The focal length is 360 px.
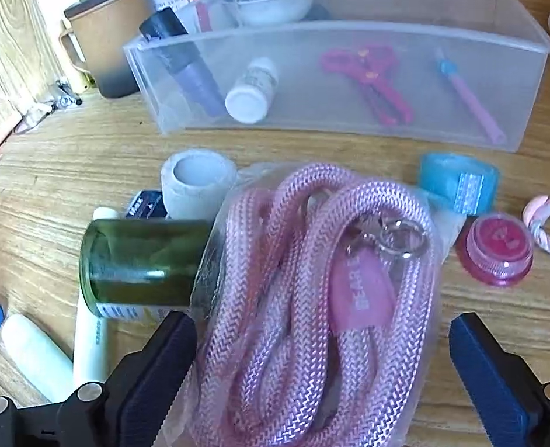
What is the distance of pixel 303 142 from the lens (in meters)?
0.222

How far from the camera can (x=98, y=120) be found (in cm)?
32.0

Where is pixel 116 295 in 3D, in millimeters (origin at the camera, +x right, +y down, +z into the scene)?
(-58, 26, 121)

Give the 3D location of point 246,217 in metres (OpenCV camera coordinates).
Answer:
(-0.009, -0.002, 0.120)

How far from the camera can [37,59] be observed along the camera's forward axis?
1.302 ft

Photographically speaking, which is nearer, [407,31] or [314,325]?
[314,325]

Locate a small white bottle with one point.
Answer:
(251, 93)

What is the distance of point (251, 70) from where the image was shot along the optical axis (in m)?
0.201

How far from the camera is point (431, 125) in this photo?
190 millimetres

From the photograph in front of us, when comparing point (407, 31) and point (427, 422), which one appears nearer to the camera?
point (427, 422)

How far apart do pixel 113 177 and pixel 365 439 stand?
0.233 meters

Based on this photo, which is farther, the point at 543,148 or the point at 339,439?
the point at 543,148

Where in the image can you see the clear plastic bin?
(514, 110)

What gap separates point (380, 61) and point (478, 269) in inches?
4.52

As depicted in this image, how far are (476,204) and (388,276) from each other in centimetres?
6.2

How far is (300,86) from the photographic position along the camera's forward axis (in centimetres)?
20.0

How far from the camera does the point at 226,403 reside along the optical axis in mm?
96

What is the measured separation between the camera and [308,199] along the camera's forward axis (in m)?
0.129

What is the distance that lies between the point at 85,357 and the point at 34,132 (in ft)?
1.162
